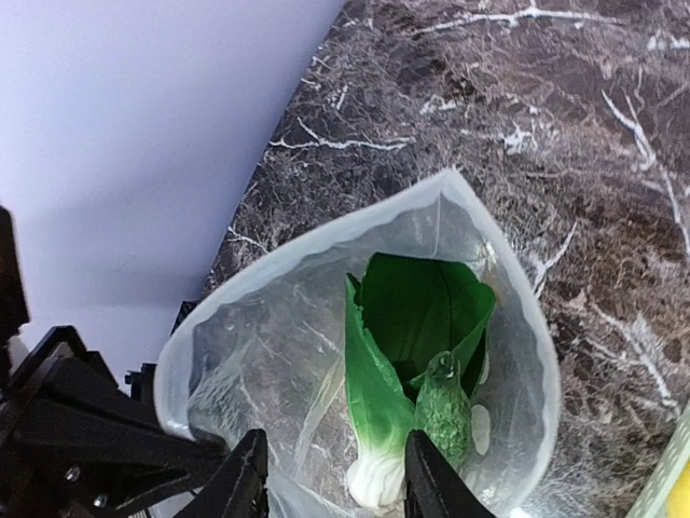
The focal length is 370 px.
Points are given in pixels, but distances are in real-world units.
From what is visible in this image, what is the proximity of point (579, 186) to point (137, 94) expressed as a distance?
0.574 m

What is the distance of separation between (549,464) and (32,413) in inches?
12.47

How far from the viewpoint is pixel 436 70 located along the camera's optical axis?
0.371 m

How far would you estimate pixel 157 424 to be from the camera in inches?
4.45

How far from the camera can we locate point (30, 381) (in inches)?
4.27

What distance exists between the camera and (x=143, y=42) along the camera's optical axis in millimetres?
434

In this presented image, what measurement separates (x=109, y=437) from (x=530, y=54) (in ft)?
1.387

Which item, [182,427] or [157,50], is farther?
[157,50]

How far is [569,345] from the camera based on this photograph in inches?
9.18

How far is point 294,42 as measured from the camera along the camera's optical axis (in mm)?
552

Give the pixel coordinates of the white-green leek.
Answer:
(411, 356)

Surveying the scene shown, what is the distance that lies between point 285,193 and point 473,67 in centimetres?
30.5

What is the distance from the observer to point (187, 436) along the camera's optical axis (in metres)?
0.112

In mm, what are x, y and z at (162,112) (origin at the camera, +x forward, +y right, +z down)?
(500, -268, -228)

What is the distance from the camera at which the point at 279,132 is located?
0.566 meters

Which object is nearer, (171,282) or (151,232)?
(151,232)

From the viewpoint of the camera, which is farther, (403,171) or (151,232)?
(151,232)

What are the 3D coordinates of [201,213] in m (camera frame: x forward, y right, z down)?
(0.617, -0.235, -0.082)
